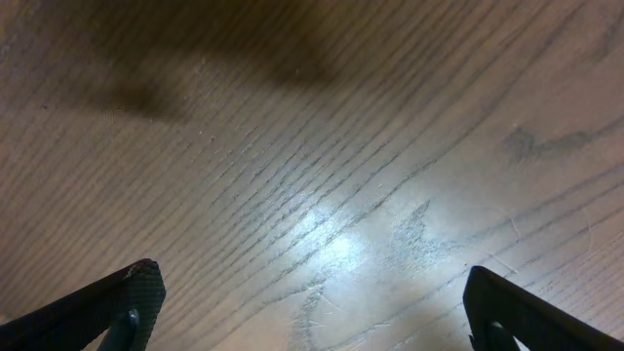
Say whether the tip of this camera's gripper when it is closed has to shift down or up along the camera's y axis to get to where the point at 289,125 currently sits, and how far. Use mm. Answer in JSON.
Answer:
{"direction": "up", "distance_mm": 57}

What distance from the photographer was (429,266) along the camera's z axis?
0.589ft

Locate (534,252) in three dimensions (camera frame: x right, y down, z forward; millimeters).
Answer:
(130, 45, 180)

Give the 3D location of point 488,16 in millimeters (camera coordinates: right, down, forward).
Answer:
(77, -68, 134)

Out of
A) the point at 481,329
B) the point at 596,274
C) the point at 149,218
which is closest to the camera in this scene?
the point at 481,329

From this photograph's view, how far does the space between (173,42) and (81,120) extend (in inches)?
2.17

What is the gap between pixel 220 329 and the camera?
0.186m

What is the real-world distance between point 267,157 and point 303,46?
5.2 centimetres

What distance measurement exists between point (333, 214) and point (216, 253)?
0.066m

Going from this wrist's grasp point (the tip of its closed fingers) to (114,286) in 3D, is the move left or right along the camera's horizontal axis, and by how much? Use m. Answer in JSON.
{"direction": "left", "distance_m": 0.046}

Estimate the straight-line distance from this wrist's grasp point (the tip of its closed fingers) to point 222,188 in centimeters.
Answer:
7.8

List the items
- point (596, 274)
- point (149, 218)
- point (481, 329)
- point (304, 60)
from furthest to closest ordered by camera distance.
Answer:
1. point (596, 274)
2. point (149, 218)
3. point (304, 60)
4. point (481, 329)

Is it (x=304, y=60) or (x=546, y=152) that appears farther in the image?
(x=546, y=152)

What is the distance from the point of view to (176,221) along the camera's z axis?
0.160 metres

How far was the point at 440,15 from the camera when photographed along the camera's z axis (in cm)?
13.3

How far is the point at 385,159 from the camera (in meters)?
0.155

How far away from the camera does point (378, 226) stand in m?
0.168

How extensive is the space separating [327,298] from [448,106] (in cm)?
12.2

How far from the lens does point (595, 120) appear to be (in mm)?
154

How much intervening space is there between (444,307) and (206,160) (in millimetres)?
163

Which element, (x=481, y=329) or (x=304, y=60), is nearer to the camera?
(x=481, y=329)

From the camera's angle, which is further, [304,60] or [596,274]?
[596,274]

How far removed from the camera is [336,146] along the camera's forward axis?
5.94 inches

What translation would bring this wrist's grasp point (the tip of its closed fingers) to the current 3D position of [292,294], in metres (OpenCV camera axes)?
(-0.009, 0.034, 0.086)

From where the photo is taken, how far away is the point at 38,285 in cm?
16.9

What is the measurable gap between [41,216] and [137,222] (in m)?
0.046

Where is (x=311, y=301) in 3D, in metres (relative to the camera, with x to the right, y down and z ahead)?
(0.001, 0.074, 0.183)
